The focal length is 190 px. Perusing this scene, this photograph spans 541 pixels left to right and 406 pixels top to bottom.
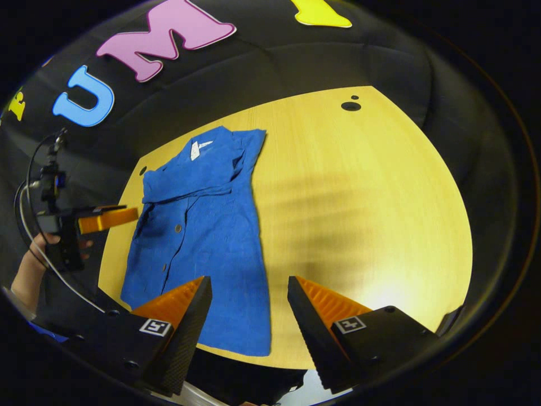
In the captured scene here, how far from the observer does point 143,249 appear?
0.382 m

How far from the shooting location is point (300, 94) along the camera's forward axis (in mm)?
488

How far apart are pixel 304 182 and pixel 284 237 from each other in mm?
116

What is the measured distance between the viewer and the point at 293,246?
0.270m

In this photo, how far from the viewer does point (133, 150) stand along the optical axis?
2.210ft

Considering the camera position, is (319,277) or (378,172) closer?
(319,277)

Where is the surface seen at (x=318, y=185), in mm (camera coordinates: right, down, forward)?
(84, -35, 308)

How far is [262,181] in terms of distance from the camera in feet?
1.175

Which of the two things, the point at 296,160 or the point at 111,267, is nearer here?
the point at 296,160

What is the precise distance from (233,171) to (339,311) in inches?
13.90

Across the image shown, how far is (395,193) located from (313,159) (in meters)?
0.174

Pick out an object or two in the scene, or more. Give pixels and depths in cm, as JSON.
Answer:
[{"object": "shirt", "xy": [205, 225], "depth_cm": 34.3}, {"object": "table", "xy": [361, 197], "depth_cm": 26.7}]

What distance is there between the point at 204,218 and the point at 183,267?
0.124 meters

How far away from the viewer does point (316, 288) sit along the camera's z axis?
0.386 ft

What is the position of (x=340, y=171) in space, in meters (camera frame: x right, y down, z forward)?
(0.128, -0.065, 0.305)

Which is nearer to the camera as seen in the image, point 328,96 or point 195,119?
point 328,96

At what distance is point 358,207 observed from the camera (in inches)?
10.30

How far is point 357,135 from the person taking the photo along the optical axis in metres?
0.329
